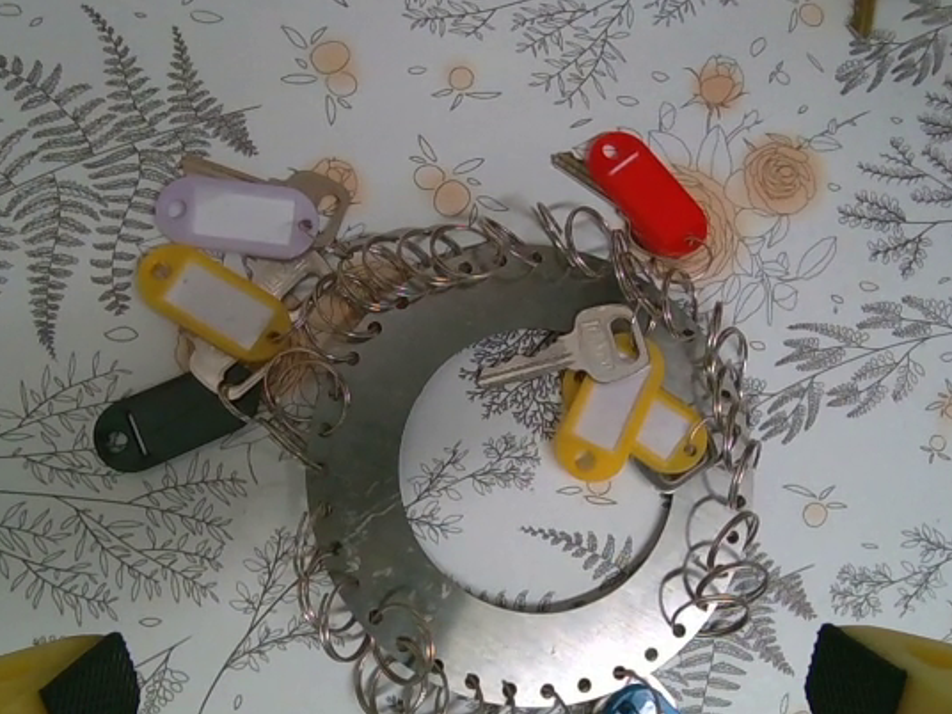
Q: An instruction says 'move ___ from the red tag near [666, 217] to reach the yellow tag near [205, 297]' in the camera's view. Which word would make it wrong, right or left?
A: Right
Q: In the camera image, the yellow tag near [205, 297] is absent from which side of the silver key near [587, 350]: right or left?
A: Right
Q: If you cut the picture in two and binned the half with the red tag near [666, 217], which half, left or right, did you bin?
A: Right
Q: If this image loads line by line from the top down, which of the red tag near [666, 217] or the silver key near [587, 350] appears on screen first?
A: The red tag
